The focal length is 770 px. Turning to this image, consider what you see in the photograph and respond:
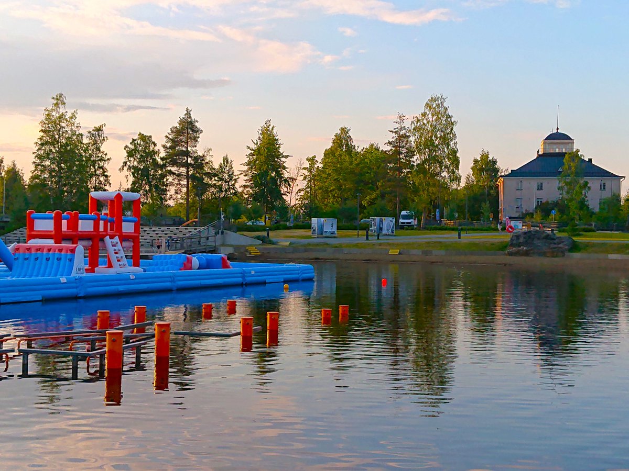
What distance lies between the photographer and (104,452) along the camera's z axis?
1073 cm

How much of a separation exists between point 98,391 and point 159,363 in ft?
7.21

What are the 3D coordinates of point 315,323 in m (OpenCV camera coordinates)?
(0.03, 2.95, 25.73)

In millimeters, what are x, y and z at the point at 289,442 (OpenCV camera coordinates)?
(-374, 3048, 11344)

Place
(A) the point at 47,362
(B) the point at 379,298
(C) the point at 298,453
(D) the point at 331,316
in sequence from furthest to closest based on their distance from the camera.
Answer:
(B) the point at 379,298, (D) the point at 331,316, (A) the point at 47,362, (C) the point at 298,453

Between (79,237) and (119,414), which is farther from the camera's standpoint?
(79,237)

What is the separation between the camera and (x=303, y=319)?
27.0m

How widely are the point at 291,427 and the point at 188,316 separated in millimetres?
15858

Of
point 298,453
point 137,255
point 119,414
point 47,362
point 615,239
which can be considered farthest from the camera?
point 615,239

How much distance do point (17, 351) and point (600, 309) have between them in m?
22.7

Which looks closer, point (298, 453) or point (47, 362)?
point (298, 453)

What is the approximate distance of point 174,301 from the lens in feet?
110

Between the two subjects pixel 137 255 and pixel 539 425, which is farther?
pixel 137 255

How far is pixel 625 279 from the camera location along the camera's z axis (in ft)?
164

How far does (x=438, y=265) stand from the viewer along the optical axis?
64.2m

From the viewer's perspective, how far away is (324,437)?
38.0 feet

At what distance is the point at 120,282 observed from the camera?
116ft

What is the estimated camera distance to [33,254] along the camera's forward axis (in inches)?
1380

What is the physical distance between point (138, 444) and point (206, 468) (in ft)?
5.01

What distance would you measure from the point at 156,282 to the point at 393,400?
2518cm

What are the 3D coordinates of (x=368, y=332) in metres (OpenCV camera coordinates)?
(1.66, 2.96, 23.61)

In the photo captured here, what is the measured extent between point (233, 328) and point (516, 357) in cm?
910

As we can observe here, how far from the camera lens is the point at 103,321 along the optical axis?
71.6 feet
